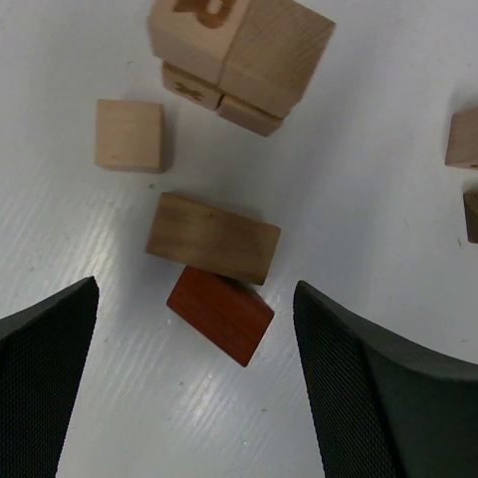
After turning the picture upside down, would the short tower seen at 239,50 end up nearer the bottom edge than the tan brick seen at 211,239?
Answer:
Yes.
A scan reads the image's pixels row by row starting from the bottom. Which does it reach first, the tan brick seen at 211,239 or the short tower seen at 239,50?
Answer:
The tan brick.
